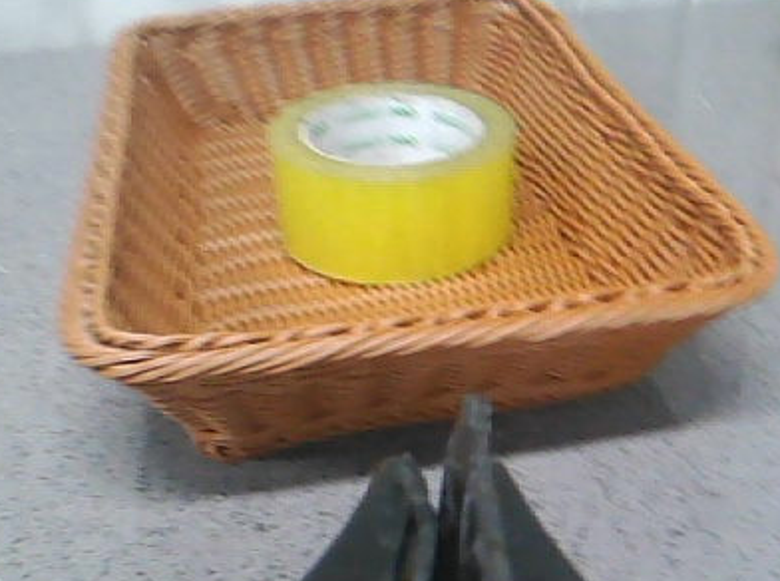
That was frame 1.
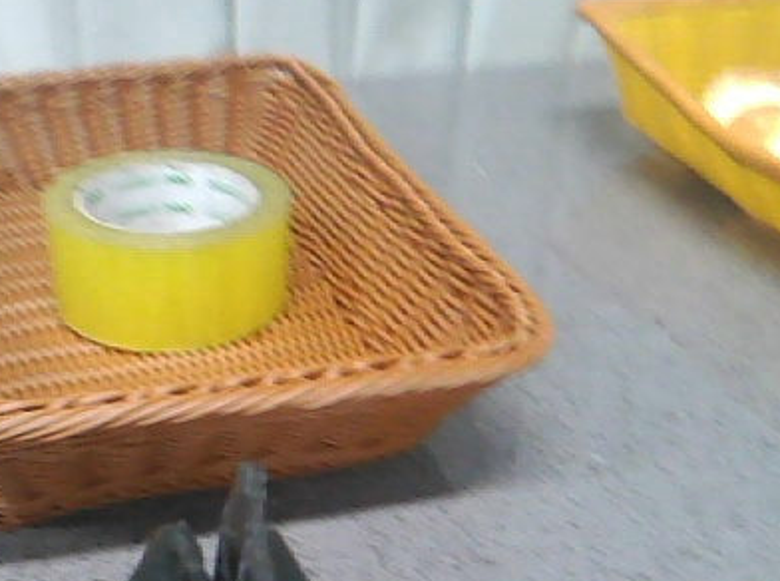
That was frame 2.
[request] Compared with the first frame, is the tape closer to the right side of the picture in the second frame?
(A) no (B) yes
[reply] (A) no
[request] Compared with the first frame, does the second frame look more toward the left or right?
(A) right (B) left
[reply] (A) right
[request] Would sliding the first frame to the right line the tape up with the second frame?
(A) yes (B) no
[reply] (B) no
